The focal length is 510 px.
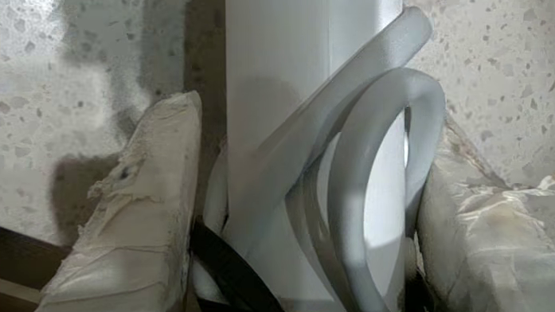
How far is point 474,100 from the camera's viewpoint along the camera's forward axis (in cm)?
19.7

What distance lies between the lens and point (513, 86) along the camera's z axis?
0.201 metres

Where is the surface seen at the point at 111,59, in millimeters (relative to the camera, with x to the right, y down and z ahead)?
(-52, -30, 156)

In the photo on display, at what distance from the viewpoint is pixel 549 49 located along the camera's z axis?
0.201 metres

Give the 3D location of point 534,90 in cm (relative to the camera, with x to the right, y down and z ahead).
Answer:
(10.1, -2.6, 20.4)

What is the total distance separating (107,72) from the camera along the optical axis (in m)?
0.157

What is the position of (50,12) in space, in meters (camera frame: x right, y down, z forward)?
(-0.067, -0.042, 0.147)

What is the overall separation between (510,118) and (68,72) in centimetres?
16.4

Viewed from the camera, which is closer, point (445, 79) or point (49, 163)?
point (49, 163)

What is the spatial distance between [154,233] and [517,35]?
171mm

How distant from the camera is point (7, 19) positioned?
14.4cm

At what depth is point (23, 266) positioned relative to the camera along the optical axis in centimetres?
16.7

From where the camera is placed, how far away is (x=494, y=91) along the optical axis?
19.9 cm

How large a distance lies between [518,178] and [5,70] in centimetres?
19.5

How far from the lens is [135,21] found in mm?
155

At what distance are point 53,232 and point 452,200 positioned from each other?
131 mm

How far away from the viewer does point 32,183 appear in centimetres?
15.9

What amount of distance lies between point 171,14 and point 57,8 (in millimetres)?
34

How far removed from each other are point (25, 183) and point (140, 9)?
0.066 m
